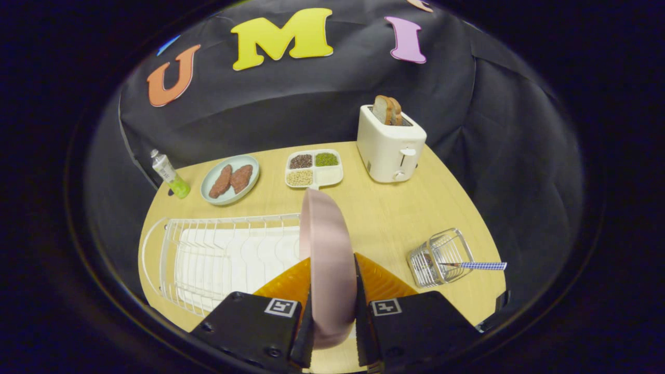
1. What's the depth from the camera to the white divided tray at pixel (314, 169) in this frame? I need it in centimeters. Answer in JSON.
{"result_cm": 47.5}
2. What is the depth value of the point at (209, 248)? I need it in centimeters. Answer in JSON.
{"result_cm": 28.9}
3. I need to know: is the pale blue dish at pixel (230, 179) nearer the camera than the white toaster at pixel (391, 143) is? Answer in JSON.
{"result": false}
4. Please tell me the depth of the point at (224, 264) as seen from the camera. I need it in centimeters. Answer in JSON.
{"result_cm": 27.0}
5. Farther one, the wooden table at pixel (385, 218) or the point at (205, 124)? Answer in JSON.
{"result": "point at (205, 124)"}
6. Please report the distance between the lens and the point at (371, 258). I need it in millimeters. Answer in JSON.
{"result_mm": 297}
